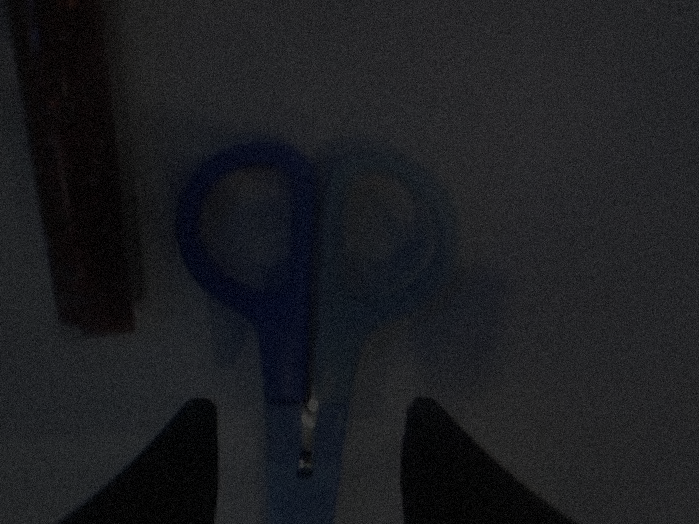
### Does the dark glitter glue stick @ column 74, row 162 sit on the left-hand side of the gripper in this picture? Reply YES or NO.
YES

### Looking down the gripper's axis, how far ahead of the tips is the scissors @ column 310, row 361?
About 1.0 centimetres.

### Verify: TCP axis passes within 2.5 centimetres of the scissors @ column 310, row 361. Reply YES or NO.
YES

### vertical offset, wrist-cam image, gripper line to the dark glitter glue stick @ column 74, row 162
You need 5.4 centimetres up.

